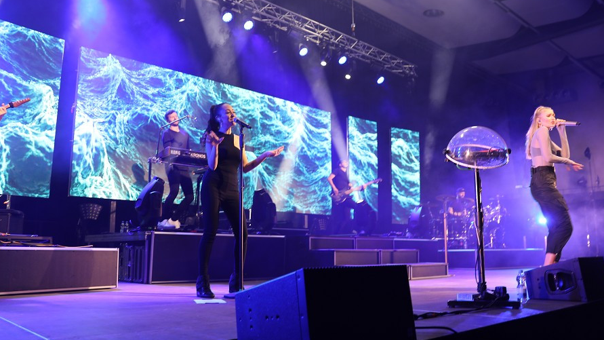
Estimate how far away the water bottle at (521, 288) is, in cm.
358.9
